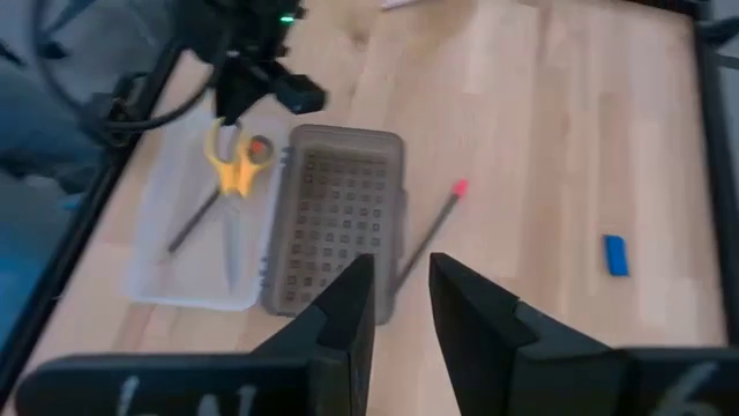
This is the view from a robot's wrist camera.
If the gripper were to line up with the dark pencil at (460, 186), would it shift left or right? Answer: Right.
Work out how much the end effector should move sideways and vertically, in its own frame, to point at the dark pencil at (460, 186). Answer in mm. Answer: Right 103 millimeters, down 81 millimeters.
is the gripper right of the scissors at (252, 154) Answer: Yep.
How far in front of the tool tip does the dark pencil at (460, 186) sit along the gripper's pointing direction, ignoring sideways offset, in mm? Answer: 342 millimeters.
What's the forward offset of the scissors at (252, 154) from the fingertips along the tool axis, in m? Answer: 0.342 meters.
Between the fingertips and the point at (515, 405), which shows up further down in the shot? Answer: The point at (515, 405).
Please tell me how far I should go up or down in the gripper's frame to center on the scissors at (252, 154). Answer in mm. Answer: Down 41 millimeters.
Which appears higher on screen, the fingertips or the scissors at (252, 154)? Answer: The scissors at (252, 154).
